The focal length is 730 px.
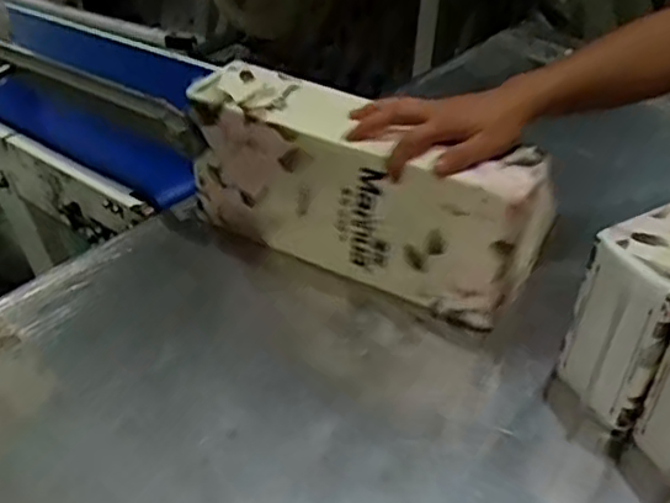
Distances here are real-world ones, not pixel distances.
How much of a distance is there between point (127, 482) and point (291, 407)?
5.72 inches

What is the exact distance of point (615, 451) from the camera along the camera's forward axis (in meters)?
0.616

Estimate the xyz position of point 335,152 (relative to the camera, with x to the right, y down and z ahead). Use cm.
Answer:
(0.0, -9.1, 67.9)

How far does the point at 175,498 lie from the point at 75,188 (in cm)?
50.2

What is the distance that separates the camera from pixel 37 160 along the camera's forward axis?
3.204ft

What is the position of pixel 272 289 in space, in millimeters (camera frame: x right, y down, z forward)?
(-67, 40, 786)

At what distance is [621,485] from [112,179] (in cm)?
65.6

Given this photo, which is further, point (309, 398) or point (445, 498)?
point (309, 398)

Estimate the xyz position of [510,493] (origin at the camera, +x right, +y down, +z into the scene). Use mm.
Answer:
(139, 192, 578)

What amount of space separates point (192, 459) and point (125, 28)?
951 mm

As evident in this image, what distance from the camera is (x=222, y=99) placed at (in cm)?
71.4

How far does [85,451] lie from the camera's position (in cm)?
59.3

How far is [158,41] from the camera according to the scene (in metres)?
1.276

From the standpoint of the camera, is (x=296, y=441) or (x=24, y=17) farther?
(x=24, y=17)

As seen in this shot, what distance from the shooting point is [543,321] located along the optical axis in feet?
2.450

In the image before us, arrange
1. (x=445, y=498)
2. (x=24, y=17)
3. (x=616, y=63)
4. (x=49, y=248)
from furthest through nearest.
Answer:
(x=24, y=17) > (x=49, y=248) > (x=616, y=63) > (x=445, y=498)

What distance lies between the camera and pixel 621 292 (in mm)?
568

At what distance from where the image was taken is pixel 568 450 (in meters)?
0.603

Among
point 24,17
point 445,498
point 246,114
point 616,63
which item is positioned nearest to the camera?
point 445,498

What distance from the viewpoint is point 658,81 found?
82.9 centimetres

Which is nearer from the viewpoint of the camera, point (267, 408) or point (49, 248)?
point (267, 408)

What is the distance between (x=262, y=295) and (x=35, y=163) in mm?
412

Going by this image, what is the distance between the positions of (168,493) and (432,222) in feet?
1.053
